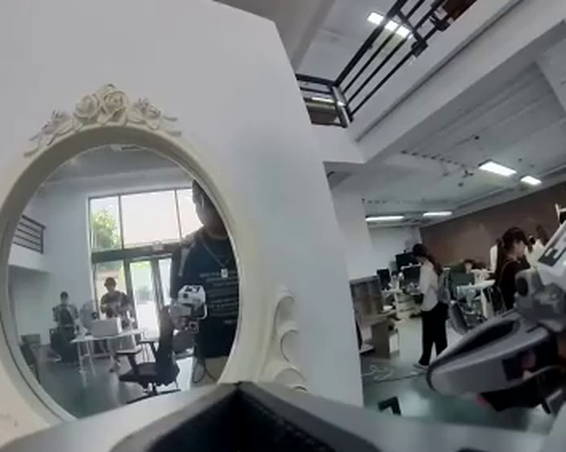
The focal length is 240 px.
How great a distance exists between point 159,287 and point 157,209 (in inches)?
5.65

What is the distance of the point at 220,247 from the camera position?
0.42 meters

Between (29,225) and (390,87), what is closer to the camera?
(29,225)

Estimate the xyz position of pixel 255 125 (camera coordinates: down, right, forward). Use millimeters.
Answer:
(-224, -55, 528)

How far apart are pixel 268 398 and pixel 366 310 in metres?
4.16

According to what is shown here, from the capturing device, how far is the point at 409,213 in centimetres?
475.2

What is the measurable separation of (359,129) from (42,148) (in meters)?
3.08

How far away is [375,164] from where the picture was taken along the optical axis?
3113 mm

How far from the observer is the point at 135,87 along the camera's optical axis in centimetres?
41.9

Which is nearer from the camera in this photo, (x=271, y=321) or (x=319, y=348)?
(x=271, y=321)

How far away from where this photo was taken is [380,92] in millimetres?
2637

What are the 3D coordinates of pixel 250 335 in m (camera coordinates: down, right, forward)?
(0.180, -0.049, 0.367)

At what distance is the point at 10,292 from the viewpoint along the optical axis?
0.800 ft

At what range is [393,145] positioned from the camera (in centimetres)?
272.5

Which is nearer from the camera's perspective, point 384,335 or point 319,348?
point 319,348

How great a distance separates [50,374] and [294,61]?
16.013 ft

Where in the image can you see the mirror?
(121, 284)

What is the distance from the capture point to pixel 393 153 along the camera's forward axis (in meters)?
2.96
